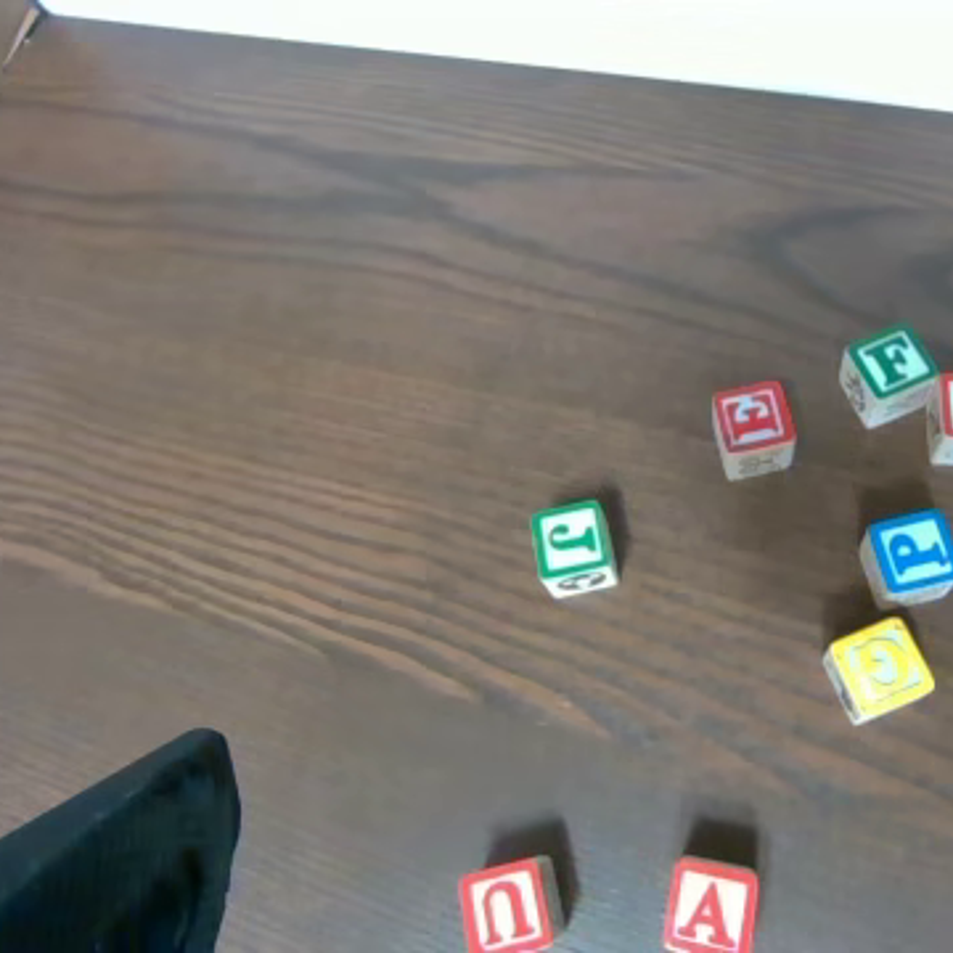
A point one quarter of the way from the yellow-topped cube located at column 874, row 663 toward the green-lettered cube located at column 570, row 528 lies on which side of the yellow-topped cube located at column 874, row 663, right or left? Left.
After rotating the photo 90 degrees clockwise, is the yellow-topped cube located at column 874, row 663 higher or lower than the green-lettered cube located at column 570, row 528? Lower.
